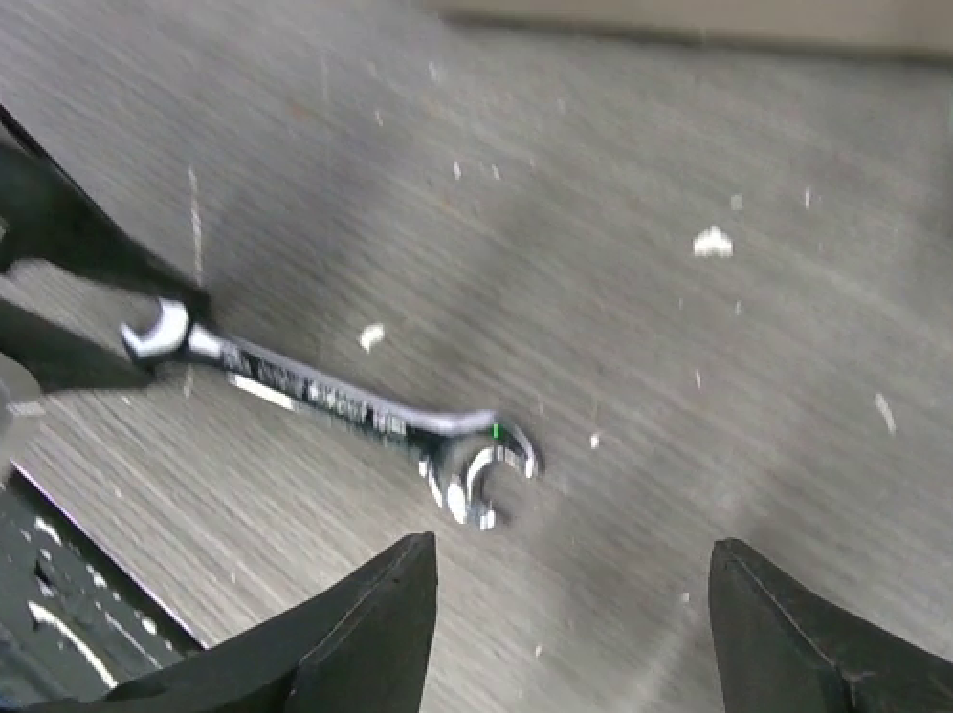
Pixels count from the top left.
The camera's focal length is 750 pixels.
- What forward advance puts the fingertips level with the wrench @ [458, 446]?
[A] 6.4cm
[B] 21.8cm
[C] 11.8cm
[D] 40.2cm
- A
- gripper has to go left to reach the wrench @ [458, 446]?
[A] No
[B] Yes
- B
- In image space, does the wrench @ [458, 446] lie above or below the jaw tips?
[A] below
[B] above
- B
